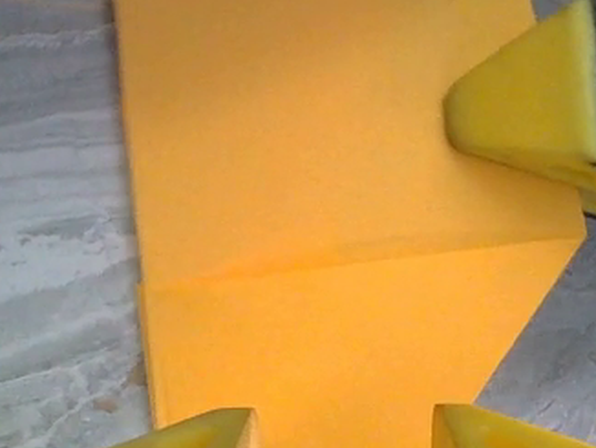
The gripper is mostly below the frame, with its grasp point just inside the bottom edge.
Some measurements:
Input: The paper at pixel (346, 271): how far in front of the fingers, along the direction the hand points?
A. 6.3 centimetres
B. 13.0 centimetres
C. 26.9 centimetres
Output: A
